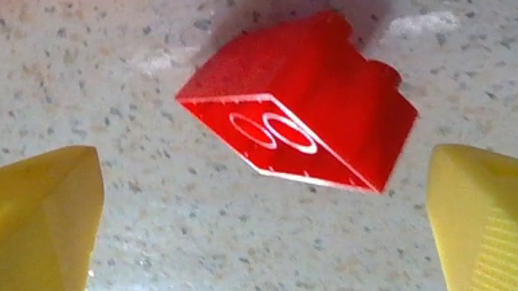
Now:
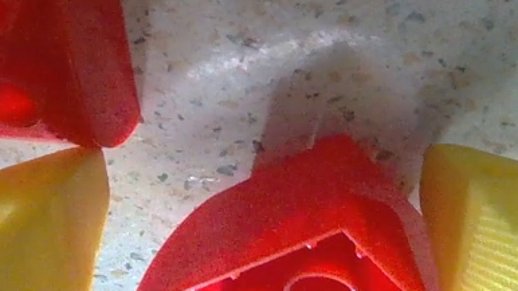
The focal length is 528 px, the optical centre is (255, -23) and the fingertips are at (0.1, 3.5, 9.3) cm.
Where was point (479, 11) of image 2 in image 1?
out of view
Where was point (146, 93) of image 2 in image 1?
out of view
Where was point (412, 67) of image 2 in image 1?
out of view
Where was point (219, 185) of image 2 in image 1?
[195, 40]
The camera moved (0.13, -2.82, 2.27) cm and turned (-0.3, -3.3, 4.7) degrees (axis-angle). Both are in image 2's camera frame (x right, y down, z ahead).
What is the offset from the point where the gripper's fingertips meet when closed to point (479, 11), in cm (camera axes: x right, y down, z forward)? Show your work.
In image 1: out of view, so can't triangulate
Depth by eye ~ 8.4 cm
Right of the camera = (x - centre x) * depth / focal length = (479 - 255) * 8.4 / 528 = 3.6 cm
Down from the camera = (y - centre y) * depth / focal length = (11 - (-23)) * 8.4 / 528 = 0.5 cm
From the fingertips = (right, down, depth) - fingertips = (3.6, 0.5, 8.4) - (0.1, 3.5, 9.3) = (3.5, -3.0, -0.9) cm
Between the fingers? no
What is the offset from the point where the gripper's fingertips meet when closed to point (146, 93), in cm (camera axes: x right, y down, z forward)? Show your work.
In image 1: out of view, so can't triangulate
Depth by eye ~ 10.2 cm
Right of the camera = (x - centre x) * depth / focal length = (146 - 255) * 10.2 / 528 = -2.1 cm
Down from the camera = (y - centre y) * depth / focal length = (93 - (-23)) * 10.2 / 528 = 2.2 cm
From the fingertips = (right, down, depth) - fingertips = (-2.1, 2.2, 10.2) - (0.1, 3.5, 9.3) = (-2.2, -1.3, 0.9) cm
Between the fingers? maybe
